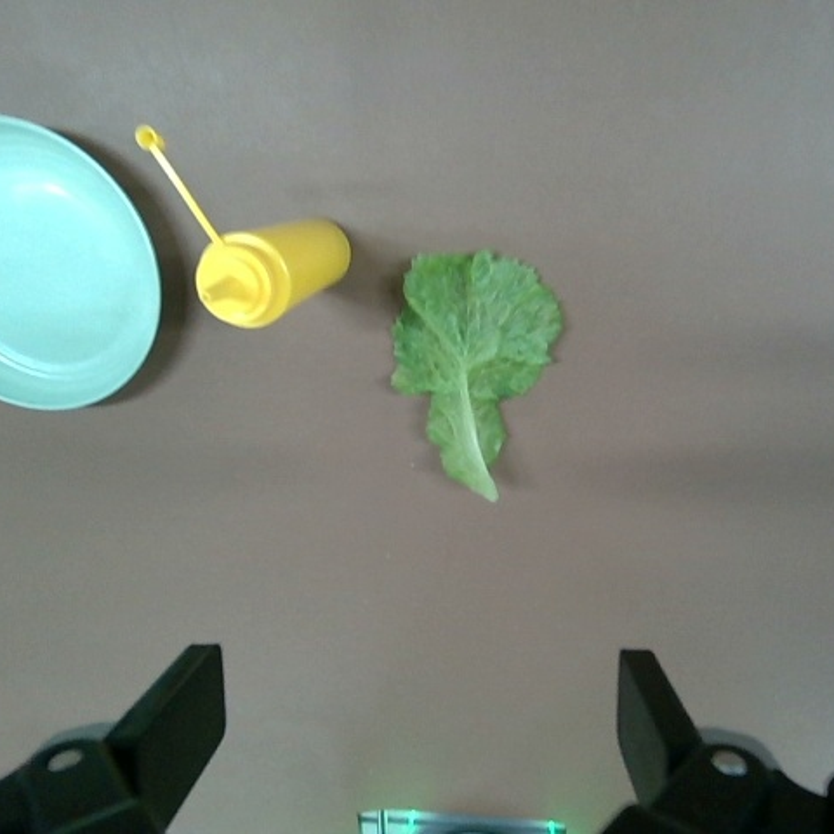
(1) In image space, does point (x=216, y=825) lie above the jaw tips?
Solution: No.
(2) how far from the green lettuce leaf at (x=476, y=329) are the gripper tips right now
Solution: Something like 31.8 cm.
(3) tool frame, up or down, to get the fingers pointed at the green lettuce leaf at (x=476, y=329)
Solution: It's up.
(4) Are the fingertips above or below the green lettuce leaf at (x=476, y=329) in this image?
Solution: In the image, the fingertips are below the green lettuce leaf at (x=476, y=329).
